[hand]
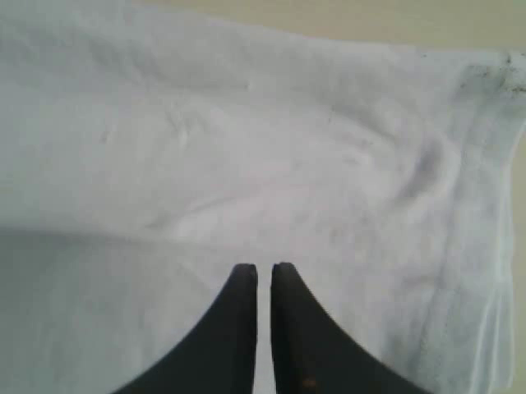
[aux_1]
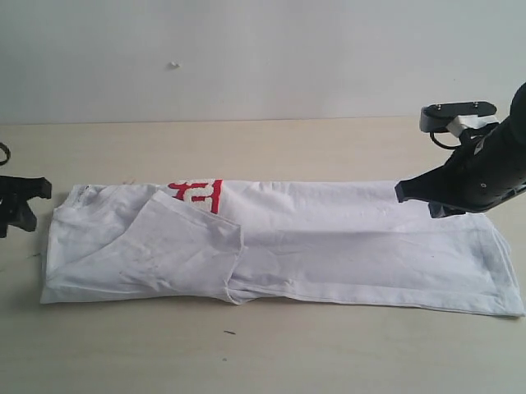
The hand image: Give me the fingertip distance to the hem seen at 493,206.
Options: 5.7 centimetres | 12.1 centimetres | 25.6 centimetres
12.1 centimetres
